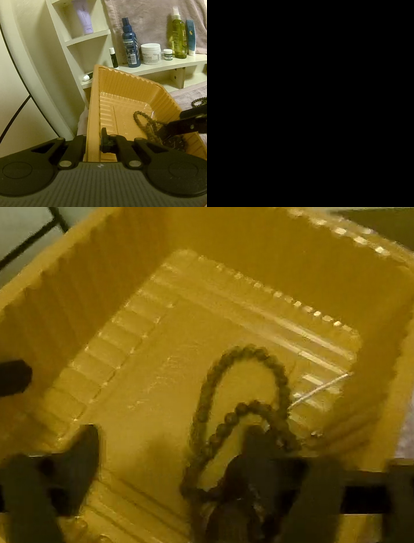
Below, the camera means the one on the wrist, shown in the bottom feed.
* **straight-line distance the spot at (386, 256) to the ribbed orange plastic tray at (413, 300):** 3.3 centimeters
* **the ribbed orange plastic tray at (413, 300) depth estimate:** 24.1 centimeters
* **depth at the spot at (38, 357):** 23.4 centimeters
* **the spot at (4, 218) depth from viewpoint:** 46.1 centimeters
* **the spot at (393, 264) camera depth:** 25.1 centimeters
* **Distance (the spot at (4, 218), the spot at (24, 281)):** 32.0 centimeters
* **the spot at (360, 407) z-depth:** 22.2 centimeters
